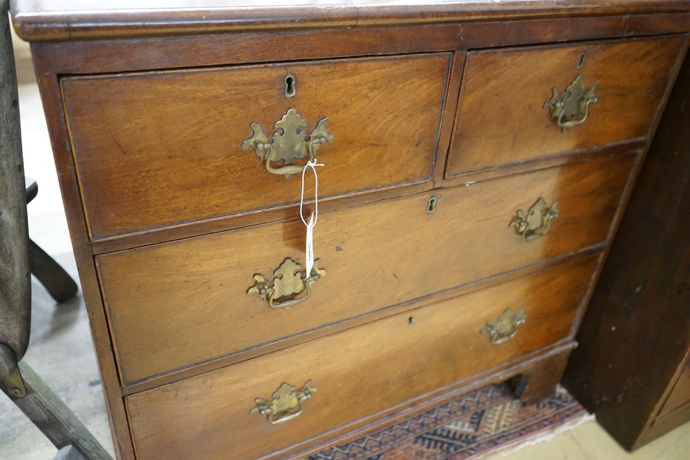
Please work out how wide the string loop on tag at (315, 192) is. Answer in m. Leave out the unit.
0.02

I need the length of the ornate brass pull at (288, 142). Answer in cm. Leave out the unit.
9

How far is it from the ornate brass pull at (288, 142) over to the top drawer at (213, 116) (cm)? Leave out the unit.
8

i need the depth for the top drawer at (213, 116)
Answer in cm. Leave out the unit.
72

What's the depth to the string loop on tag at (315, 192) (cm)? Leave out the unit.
81

